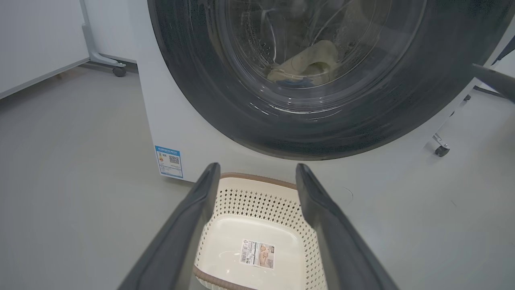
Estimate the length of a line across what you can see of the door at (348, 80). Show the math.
Actual size ≈ 44.7 cm
Opposite edges: (175, 80), (470, 80)
Size in the image = 470 - 175 = 295 px
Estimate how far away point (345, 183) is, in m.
0.482
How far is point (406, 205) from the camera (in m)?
0.674
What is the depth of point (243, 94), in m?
0.359
